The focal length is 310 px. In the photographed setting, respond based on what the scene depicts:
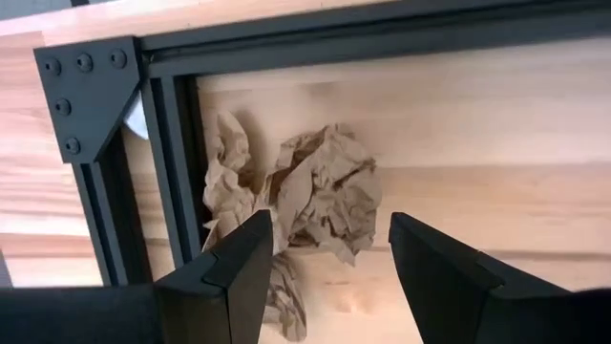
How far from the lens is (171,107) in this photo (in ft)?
0.500

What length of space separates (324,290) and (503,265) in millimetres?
128

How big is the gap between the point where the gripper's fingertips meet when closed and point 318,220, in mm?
28

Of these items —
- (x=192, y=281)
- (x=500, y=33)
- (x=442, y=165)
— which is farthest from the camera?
(x=442, y=165)

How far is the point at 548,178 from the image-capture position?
141mm

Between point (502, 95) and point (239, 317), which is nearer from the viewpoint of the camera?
point (239, 317)

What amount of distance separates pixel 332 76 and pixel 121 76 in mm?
103

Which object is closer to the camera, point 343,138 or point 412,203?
point 343,138

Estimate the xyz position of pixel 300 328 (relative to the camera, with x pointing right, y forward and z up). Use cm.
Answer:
(-0.4, 17.0, -8.5)

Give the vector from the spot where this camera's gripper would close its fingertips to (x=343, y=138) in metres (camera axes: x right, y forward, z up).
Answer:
(0.005, 0.023, 0.035)

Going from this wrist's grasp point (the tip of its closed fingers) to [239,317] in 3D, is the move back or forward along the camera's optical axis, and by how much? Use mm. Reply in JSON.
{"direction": "back", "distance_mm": 42}

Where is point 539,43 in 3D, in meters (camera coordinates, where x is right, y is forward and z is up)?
(0.098, 0.129, 0.055)

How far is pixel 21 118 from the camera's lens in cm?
19.7

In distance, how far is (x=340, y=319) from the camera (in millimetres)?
184

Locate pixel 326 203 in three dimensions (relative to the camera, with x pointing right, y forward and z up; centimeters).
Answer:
(0.8, 13.6, -1.2)

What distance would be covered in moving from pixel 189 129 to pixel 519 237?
0.174 m

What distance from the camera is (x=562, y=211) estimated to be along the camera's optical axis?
143mm

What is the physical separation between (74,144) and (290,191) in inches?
4.74

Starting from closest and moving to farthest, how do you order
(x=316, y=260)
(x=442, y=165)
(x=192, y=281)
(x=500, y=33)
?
(x=192, y=281) → (x=500, y=33) → (x=442, y=165) → (x=316, y=260)

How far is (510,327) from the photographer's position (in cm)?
5.3

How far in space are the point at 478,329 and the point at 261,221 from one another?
62 mm

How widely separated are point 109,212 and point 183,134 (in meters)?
0.070

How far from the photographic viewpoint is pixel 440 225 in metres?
0.157

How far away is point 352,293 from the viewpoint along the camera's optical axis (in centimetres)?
17.8

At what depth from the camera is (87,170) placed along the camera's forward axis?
0.175 metres

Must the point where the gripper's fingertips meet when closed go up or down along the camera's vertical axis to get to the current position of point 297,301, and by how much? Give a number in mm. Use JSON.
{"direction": "down", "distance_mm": 52}

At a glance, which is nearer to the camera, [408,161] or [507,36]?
[507,36]
